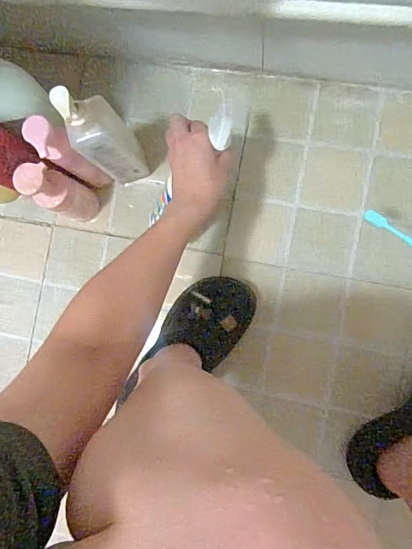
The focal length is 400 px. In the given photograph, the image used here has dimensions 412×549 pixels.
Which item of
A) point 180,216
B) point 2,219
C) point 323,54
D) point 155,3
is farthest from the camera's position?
point 2,219

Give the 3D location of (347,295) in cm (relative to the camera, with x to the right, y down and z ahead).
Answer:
(21.9, 3.2, 62.0)

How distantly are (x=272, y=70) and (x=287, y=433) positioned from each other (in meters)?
0.56

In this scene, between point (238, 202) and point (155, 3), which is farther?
point (238, 202)

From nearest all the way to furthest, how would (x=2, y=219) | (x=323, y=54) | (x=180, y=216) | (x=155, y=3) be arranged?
(x=180, y=216) < (x=155, y=3) < (x=323, y=54) < (x=2, y=219)

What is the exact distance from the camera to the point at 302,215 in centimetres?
63.4

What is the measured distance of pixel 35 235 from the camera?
0.69 meters

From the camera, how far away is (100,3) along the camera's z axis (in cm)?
51.3

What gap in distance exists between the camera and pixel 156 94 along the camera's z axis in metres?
0.68

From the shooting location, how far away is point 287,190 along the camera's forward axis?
641mm

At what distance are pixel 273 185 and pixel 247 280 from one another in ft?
0.52

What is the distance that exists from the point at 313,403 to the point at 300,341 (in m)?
0.09

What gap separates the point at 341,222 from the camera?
620 mm

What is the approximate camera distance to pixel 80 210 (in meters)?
0.62

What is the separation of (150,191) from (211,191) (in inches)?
8.33

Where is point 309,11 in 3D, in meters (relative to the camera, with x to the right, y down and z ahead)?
(0.124, -0.314, 0.476)

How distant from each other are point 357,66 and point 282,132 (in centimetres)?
14.3

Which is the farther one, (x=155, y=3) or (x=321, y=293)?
(x=321, y=293)

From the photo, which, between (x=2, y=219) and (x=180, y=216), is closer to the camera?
(x=180, y=216)

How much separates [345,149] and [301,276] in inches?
8.30

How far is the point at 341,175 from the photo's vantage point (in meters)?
0.62

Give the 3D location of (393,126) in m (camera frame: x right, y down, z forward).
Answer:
(0.287, -0.226, 0.608)

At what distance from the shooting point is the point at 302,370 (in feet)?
2.02
